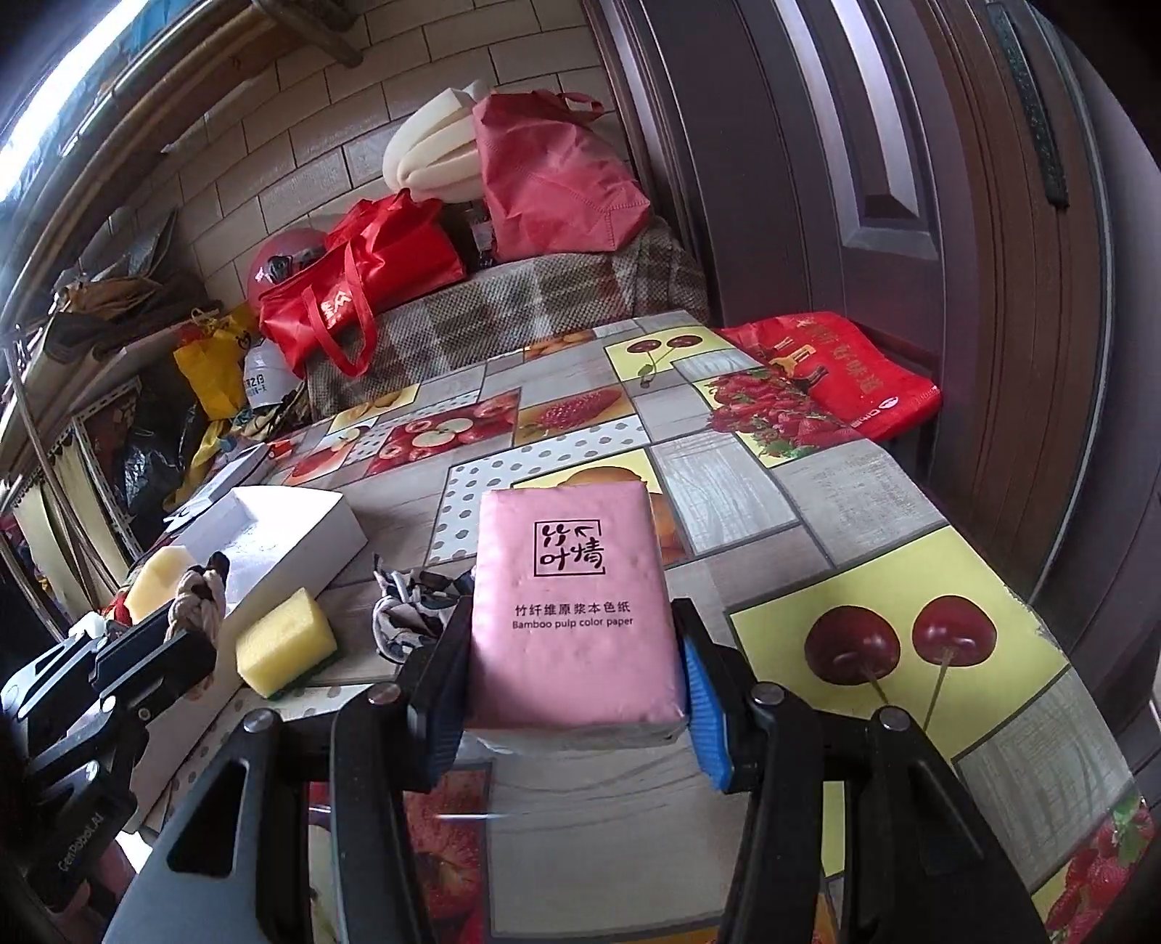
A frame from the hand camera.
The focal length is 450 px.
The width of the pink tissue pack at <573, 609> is 4.8 cm.
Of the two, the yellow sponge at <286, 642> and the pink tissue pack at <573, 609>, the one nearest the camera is the pink tissue pack.
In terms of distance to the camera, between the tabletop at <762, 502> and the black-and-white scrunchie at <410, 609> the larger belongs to the tabletop.
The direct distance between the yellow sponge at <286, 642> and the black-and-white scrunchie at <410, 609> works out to 8.5 cm.
